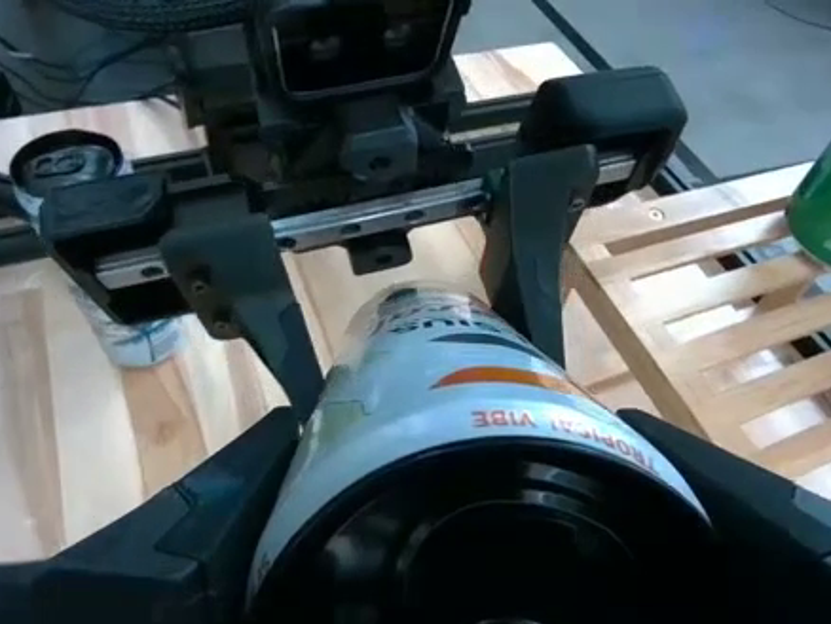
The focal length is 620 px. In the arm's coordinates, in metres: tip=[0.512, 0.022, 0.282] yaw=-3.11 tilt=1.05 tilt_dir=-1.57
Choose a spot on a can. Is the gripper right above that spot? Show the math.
Can: at (463, 410)
Going straight down, the gripper lands at: (481, 440)
Offset right in the image ≈ -0.008 m
Offset up in the image ≈ -0.018 m (measured parallel to the ground, though from here the point appears above the landing spot)
Image right, in the arm's axes = (cos(yaw), sin(yaw)) = (cos(-3.11), sin(-3.11)) = (-1.000, -0.032)
Image up, in the arm's axes = (-sin(yaw), cos(yaw)) = (0.032, -1.000)
Move = offset right · image right + offset up · image up = -0.008 · (-1.000, -0.032) + (-0.018) · (0.032, -1.000) = (0.007, 0.018) m
Target = tip + move = (0.512, 0.022) + (0.007, 0.018) = (0.519, 0.040) m
Distance to move = √(0.007² + 0.018²) = 0.019 m
Lined up (within 0.02 m)? 0.019 < 0.02, so yes
